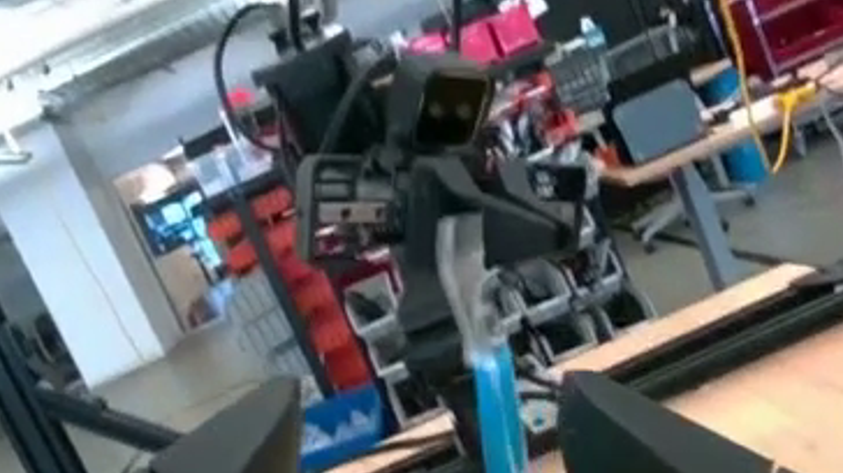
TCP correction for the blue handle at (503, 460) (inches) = 0.5 right / 0.4 down
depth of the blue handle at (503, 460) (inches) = 4.5
